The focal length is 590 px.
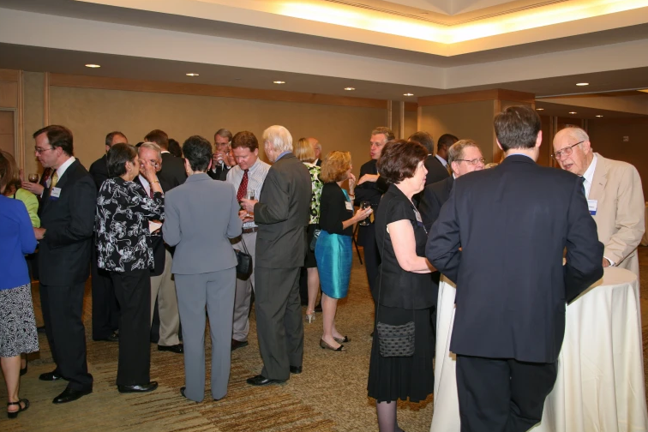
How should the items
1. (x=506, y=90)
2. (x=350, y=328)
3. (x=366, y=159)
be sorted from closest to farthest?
(x=350, y=328), (x=506, y=90), (x=366, y=159)

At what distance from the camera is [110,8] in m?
5.85

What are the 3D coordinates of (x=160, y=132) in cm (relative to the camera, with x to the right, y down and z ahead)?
(-154, -79, 553)

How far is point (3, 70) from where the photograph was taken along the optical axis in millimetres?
8396

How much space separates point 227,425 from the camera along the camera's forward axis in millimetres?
3464

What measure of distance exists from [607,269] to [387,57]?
20.3 feet

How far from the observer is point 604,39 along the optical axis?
7.48 m

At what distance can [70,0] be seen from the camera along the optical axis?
5538mm

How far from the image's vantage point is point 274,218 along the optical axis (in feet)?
12.8

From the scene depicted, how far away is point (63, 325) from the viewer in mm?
3756

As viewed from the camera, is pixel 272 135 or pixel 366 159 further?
pixel 366 159

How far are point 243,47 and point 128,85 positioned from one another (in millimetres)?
2878

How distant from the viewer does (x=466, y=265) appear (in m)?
2.35

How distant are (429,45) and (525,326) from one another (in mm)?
6800

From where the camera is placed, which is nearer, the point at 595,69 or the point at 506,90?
the point at 595,69

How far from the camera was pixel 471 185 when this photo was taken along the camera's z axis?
7.67 feet

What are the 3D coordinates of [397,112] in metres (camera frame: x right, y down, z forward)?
(1.60, -2.25, 12.85)

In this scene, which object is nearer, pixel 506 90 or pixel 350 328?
pixel 350 328

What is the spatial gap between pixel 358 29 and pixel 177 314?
14.8 feet

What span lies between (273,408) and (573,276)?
85.0 inches

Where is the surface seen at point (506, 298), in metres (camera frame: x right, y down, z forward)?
(0.70, 0.32, 2.27)

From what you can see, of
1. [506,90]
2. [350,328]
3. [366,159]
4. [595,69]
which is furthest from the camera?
[366,159]

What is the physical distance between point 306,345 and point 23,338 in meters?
2.26
